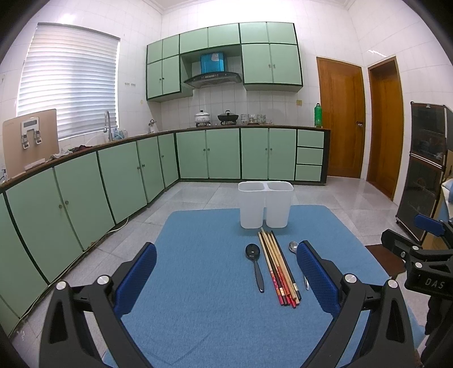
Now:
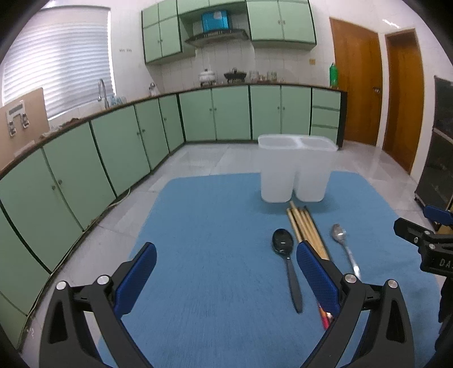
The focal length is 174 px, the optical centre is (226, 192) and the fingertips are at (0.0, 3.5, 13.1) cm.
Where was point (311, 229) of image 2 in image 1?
[273, 245]
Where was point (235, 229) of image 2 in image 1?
[221, 245]
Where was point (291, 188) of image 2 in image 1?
[262, 219]
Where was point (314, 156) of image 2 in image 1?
[277, 196]
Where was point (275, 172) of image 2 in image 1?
[249, 208]
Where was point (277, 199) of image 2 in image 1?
[251, 226]
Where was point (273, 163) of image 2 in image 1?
[247, 201]
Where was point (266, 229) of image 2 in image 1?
[243, 245]
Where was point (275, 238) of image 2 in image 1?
[247, 249]
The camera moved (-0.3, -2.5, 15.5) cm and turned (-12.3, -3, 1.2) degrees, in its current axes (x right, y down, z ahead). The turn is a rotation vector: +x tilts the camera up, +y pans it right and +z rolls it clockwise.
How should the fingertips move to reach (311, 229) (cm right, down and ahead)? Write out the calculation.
In image 1: (273, 245)
Lens distortion: too large to triangulate
Estimated depth ≈ 27.3 cm
Right of the camera ≈ 14.8 cm
Down from the camera ≈ 6.5 cm
From the fingertips = (right, down, depth) − fingertips = (14.8, 6.5, 27.3) − (0.0, 3.5, 13.1) = (14.8, 3.0, 14.2) cm
Between the fingers? no
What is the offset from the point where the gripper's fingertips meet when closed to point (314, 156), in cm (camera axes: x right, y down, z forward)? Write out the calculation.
In image 1: (277, 196)
Lens distortion: too large to triangulate
Estimated depth ≈ 27.5 cm
Right of the camera ≈ 15.6 cm
Down from the camera ≈ -6.4 cm
From the fingertips = (right, down, depth) − fingertips = (15.6, -6.4, 27.5) − (0.0, 3.5, 13.1) = (15.6, -9.9, 14.4) cm
Between the fingers? no
